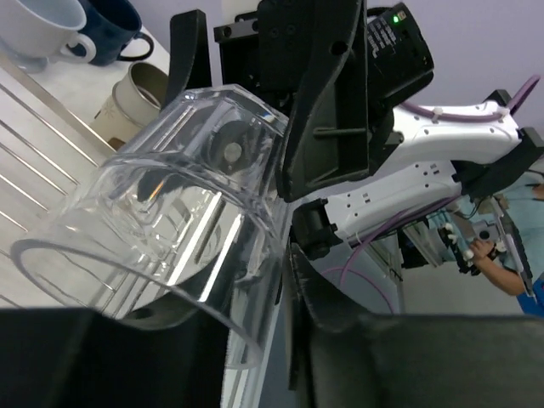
### In three-dimensional space, how far apart are the beige cup at [140, 97] and pixel [171, 83], in cm? No need to be exact. Answer in JSON.
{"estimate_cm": 24}

### The beige cup at [140, 97] is how far from the camera, in cm? No need to be exact. Answer in JSON.
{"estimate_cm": 39}

### How far into the scene is pixel [3, 264], counting from the camera, in cm? No need to be exact. Answer in JSON.
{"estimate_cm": 31}

### What's the camera depth reading for pixel [498, 28], in cm? No need to be exact. Answer in JSON.
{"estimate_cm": 61}

### Range to pixel [45, 70], in cm? No need to be exact. Answer in JSON.
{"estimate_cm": 44}

### Depth reading at pixel [330, 204], in cm? No need to be exact. Answer in JSON.
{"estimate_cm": 54}

